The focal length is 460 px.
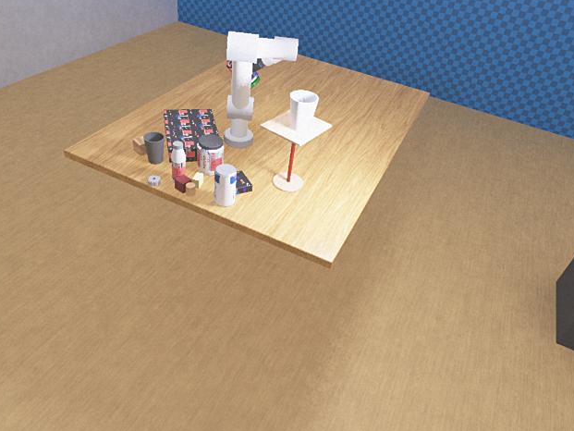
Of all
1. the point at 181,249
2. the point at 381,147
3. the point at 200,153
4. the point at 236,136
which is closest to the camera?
the point at 200,153

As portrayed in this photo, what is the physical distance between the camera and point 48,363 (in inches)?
75.66

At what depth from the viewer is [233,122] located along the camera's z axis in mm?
1669

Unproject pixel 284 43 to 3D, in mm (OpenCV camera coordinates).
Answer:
(-10, -641, 1704)

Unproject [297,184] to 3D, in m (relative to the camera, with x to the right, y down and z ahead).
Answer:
(0.035, -0.106, 1.564)

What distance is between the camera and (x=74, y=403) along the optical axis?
180.9 centimetres

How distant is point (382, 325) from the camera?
229.3 centimetres

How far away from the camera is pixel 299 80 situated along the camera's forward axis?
2254 mm

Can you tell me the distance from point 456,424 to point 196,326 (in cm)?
121.6

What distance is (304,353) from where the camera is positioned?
211.2 centimetres

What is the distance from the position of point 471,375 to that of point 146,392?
1.457 m

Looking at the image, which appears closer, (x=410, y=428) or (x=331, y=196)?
(x=331, y=196)

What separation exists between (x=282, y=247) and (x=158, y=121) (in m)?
0.798

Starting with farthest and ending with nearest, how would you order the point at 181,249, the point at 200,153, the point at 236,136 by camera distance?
1. the point at 181,249
2. the point at 236,136
3. the point at 200,153

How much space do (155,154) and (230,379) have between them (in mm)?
1027

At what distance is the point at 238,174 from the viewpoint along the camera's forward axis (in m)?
1.535

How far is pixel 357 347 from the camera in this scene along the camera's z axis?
2174 millimetres

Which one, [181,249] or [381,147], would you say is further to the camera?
[181,249]

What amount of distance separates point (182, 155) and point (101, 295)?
113.1 cm

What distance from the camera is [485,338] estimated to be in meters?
2.305

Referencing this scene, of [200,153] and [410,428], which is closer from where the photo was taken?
[200,153]

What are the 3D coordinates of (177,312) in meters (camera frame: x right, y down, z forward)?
(-0.526, 0.465, 2.202)

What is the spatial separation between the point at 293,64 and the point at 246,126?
0.871m
